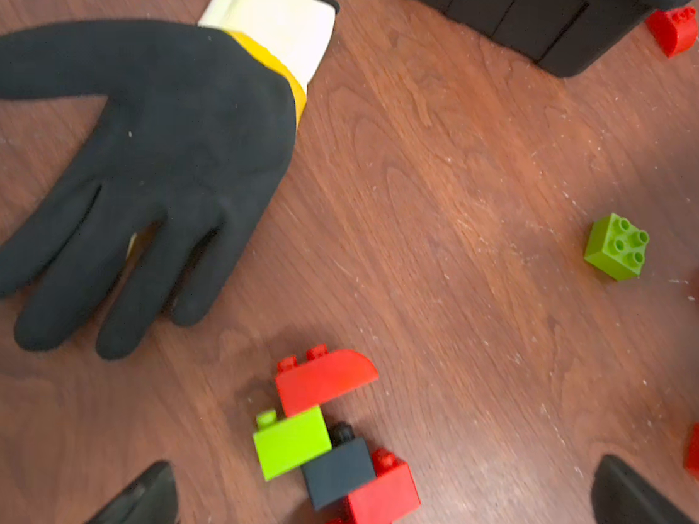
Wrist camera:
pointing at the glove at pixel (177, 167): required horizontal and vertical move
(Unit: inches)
left: 4.5, up: 0.6
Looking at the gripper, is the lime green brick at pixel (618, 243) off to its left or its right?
right
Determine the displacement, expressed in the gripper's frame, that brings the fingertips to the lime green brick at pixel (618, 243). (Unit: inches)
right: 6.3, down: 2.0, forward: 7.7
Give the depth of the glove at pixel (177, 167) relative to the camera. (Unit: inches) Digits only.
9.0
